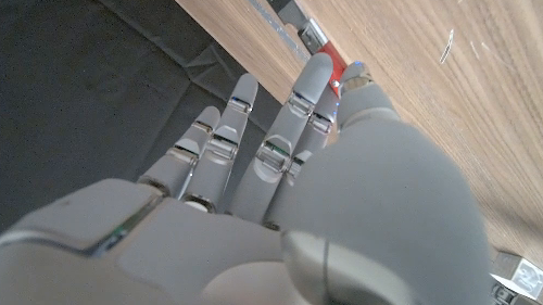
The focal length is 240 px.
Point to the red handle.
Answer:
(336, 60)

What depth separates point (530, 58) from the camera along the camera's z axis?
0.600 ft

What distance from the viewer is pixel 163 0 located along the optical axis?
1.787 ft

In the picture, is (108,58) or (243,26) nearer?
(243,26)

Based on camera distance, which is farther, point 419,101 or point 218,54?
point 218,54

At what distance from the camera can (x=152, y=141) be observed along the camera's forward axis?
57.5 centimetres

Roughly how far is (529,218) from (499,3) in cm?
35.4

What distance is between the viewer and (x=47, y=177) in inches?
20.37

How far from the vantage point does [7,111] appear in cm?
48.2

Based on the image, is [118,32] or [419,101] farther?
[118,32]

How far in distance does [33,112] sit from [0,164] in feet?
0.394

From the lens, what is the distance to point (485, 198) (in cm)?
39.4

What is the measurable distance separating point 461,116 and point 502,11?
0.135 meters

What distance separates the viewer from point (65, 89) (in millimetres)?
508

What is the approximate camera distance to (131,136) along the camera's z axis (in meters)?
0.560

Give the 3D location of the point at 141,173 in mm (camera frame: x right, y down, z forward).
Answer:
(-315, 47, 576)

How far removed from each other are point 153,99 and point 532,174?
0.657 m

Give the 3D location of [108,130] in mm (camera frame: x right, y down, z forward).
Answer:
(-374, -45, 543)
